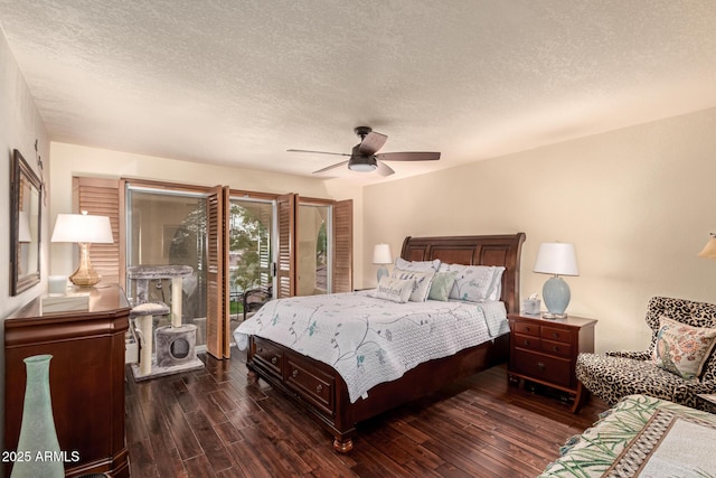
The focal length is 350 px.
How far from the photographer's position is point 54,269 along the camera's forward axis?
3.75 meters

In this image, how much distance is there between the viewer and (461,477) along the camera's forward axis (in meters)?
2.16

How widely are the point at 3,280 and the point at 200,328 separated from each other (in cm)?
327

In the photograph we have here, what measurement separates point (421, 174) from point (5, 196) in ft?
15.1

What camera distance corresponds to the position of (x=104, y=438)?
6.73 feet

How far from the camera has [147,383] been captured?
3648 millimetres

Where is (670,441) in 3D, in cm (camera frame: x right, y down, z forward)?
(116, 75, 129)

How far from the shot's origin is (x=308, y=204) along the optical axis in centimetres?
591

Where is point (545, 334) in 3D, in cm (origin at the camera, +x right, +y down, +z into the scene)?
(181, 92, 335)

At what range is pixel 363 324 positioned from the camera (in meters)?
2.74

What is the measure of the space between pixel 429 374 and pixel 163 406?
2.39 meters

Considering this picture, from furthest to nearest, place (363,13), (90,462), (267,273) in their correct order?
(267,273)
(90,462)
(363,13)

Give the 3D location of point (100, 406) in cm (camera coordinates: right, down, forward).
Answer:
(-152, 99, 204)

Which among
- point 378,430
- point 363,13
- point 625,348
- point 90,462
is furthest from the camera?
point 625,348

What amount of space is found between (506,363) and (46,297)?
4.45 metres

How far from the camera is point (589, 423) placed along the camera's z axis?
2.80m

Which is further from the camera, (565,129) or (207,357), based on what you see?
(207,357)

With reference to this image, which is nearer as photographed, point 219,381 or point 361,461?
point 361,461

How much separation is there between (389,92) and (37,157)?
9.83ft

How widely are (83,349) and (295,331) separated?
1.49m

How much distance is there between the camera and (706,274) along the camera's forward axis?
9.46ft

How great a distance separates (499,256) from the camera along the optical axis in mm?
4219

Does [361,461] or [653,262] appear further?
[653,262]
